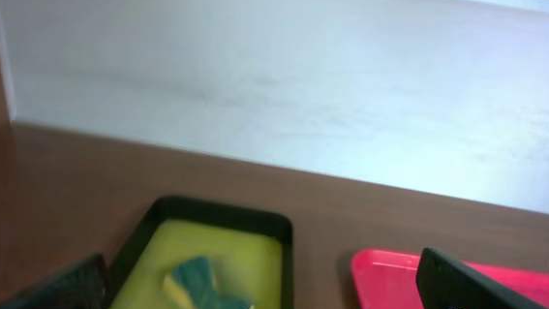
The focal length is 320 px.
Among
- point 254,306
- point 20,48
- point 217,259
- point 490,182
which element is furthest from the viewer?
point 490,182

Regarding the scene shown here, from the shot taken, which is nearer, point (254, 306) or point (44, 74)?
point (254, 306)

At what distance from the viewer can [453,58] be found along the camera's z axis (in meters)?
0.554

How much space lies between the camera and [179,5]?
0.528 m

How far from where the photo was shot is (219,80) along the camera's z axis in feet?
1.907

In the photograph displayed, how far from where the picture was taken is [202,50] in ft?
1.834

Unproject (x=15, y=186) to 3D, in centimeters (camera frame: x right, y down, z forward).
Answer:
(-37.7, 4.7, 44.2)

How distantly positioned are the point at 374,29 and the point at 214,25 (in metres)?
0.273

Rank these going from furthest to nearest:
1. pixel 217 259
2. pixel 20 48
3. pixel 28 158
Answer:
pixel 20 48
pixel 28 158
pixel 217 259

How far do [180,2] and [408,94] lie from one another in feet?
1.421

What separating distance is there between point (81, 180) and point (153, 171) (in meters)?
0.111

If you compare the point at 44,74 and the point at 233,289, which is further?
the point at 44,74

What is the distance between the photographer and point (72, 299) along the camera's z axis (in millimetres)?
77

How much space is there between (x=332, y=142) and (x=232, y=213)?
0.280m

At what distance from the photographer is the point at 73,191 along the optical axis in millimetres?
458

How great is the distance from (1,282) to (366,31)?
59.6cm

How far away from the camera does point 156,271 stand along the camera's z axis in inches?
13.73

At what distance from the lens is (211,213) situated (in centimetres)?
43.4

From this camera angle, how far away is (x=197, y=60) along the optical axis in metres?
0.566

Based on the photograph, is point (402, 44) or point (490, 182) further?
point (490, 182)

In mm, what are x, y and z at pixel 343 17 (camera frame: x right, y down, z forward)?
(115, -229, 531)

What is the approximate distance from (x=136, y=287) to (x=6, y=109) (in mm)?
532

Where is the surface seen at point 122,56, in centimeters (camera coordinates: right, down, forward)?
(-28.0, -18.0, 56.8)
